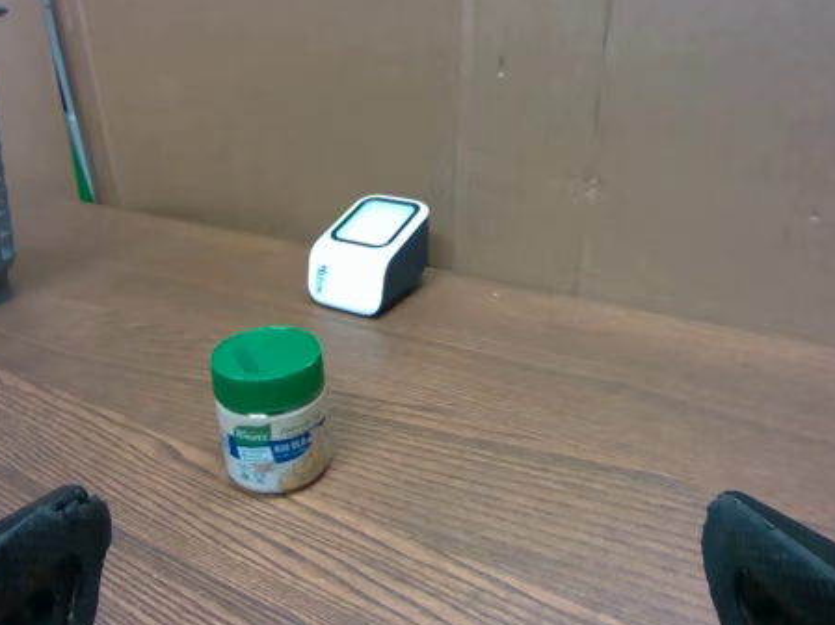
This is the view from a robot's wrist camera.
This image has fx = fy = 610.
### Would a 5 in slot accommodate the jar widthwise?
yes

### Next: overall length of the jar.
Somewhere around 3.9 in.

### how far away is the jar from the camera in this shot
The jar sits about 14.0 in away.

